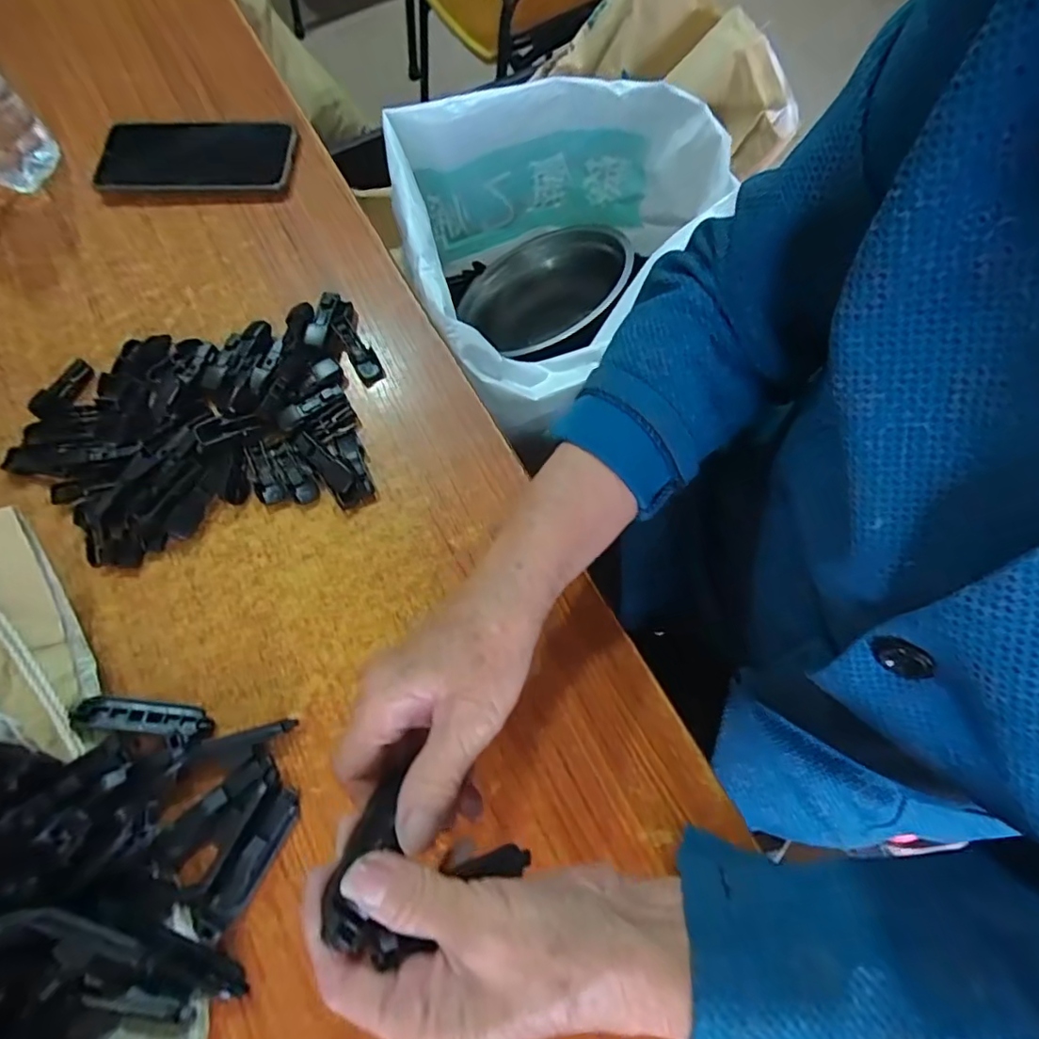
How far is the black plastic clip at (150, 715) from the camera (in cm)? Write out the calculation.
Edges: (68, 713), (214, 723)
Actual size ≈ 8.6 cm
Size in the image = √((214 − 68)² + (723 − 713)²) = 146 px
Focal length ≈ 560 px
Distance from the camera = focal length × actual size / size in the image = 560 × 8.6 / 146 = 33.0 cm
